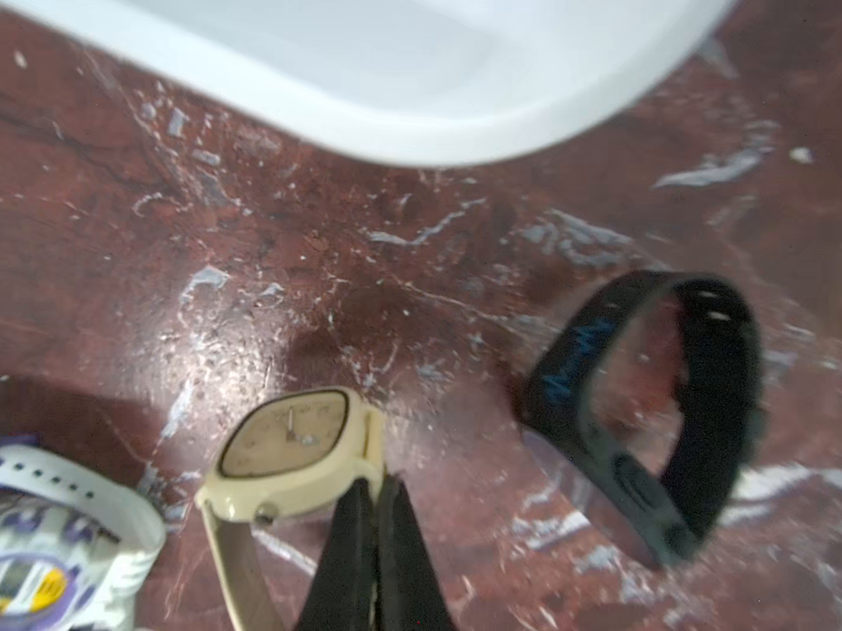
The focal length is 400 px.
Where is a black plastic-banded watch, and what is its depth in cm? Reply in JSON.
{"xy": [659, 515], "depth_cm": 9.9}
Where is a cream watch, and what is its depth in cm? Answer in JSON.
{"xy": [305, 443], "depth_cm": 8.6}
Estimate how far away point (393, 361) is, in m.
0.130
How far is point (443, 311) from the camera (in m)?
0.129
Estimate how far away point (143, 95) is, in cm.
11.4
